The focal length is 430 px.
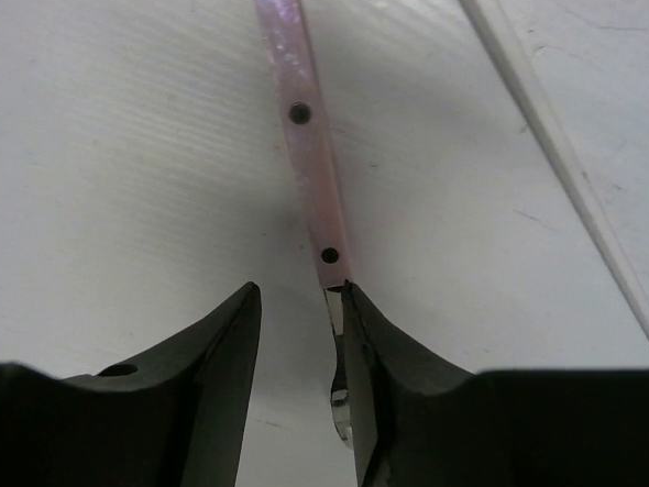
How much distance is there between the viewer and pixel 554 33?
122 millimetres

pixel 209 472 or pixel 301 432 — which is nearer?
pixel 209 472

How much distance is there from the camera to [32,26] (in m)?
0.119

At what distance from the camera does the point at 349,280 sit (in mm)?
148

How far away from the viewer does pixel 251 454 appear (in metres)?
0.205

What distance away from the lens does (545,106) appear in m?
0.131

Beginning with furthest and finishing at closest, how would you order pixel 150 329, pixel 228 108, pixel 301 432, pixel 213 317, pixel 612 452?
pixel 301 432
pixel 150 329
pixel 228 108
pixel 213 317
pixel 612 452

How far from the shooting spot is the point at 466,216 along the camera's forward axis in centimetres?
14.8

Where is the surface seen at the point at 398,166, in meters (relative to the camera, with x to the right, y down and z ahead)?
(0.024, -0.025, 0.140)

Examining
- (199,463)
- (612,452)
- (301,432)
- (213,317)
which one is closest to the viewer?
(612,452)

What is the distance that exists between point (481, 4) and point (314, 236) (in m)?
0.085

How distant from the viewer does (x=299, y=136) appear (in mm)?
133

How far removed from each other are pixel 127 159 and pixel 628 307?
0.191 meters

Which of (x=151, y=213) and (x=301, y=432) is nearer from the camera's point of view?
(x=151, y=213)

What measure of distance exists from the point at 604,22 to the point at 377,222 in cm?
8.6

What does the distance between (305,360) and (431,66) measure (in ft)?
0.391

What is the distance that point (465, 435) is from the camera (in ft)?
0.130

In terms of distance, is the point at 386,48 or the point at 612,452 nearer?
the point at 612,452

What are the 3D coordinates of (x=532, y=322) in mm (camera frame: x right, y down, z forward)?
(82, 31, 170)

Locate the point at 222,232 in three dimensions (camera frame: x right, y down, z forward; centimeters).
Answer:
(-3.5, -0.4, 15.0)

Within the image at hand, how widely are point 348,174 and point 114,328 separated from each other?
0.362ft

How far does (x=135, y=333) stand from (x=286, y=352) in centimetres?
6.1

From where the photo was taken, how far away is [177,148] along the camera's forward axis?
0.136m
